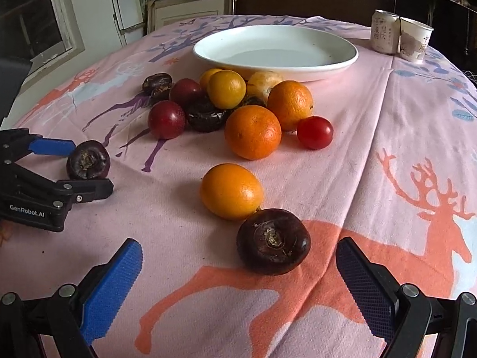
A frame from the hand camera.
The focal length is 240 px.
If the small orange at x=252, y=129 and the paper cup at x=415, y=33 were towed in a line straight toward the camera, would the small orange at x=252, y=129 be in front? Yes
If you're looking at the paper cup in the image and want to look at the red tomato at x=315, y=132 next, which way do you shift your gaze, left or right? Left
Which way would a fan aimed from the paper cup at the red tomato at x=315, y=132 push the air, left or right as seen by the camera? Left
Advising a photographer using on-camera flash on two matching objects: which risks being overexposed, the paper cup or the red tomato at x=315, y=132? The red tomato
